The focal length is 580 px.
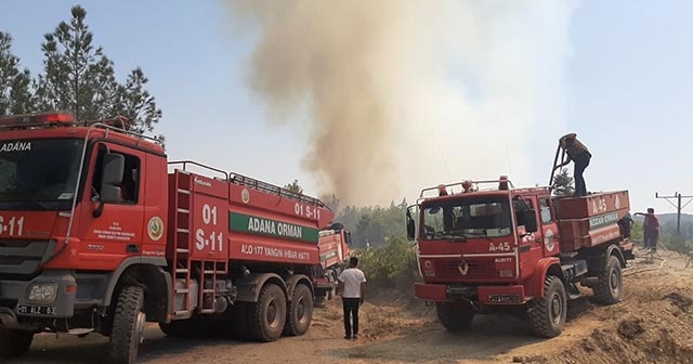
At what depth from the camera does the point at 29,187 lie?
21.9 ft

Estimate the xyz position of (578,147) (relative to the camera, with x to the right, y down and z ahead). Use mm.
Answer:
(4961, -728, 12414)

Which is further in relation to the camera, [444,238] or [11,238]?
[444,238]

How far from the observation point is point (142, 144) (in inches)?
302

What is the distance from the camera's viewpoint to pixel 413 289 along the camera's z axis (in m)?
16.2

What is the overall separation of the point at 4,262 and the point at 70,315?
989 mm

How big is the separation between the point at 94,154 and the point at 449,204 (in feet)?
19.9

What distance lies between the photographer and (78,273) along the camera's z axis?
6.66m

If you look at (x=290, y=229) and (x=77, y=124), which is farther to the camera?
(x=290, y=229)

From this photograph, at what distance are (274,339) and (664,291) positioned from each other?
8.22 meters

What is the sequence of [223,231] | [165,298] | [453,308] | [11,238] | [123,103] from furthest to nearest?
1. [123,103]
2. [453,308]
3. [223,231]
4. [165,298]
5. [11,238]

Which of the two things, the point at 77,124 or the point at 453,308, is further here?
the point at 453,308

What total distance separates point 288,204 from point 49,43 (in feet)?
26.0

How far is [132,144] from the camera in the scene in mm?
7492

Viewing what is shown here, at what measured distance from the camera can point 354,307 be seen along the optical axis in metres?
10.7

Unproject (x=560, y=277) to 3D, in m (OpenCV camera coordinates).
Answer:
(3.93, 1.76, 10.69)

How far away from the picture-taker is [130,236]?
23.7 ft

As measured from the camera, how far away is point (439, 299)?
10.1 m

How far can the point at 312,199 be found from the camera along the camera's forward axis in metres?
12.2

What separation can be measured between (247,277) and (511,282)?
4422 millimetres

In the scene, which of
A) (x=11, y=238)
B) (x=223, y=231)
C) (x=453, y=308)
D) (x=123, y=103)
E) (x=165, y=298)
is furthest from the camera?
(x=123, y=103)

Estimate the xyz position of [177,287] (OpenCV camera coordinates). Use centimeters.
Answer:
(-234, 146, 803)

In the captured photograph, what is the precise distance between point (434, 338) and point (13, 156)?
743cm
